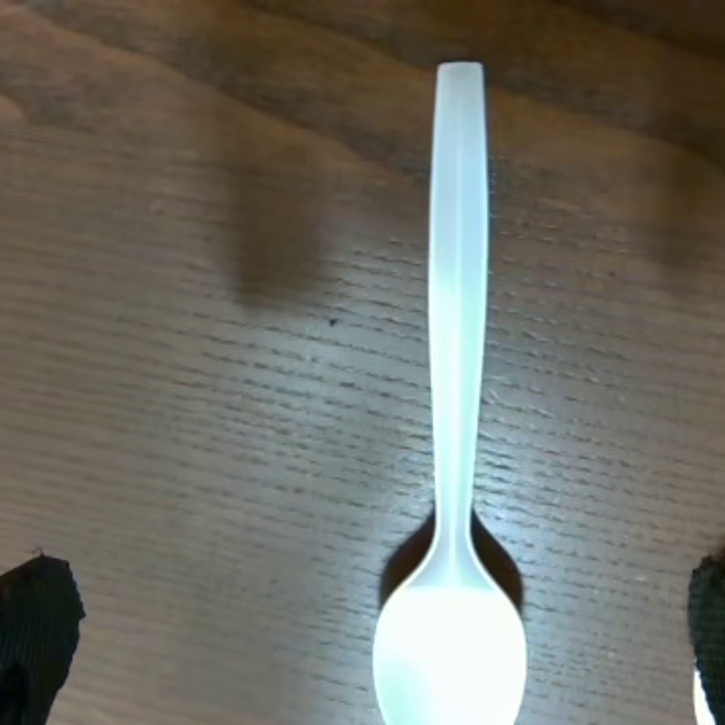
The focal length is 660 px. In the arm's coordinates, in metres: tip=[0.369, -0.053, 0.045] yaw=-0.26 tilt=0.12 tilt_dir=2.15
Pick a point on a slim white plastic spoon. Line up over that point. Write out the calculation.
Slim white plastic spoon: pixel (454, 403)
Where the gripper would land: (393, 422)
Gap right in the image ≈ 0.014 m
Gap up in the image ≈ 0.006 m
Image right, in the arm's axes = (cos(yaw), sin(yaw)) = (cos(-0.26), sin(-0.26)) = (0.966, -0.257)
Image up, in the arm's axes = (-sin(yaw), cos(yaw)) = (0.257, 0.966)
Move = gap right × image right + gap up × image up = 0.014 × (0.966, -0.257) + 0.006 × (0.257, 0.966) = (0.015, 0.002) m
Target = tip + move = (0.369, -0.053) + (0.015, 0.002) = (0.384, -0.051) m
Length of the move = √(0.015² + 0.002²) = 0.015 m
Lined up before the move (within 0.02 m)? 0.015 < 0.02, so yes
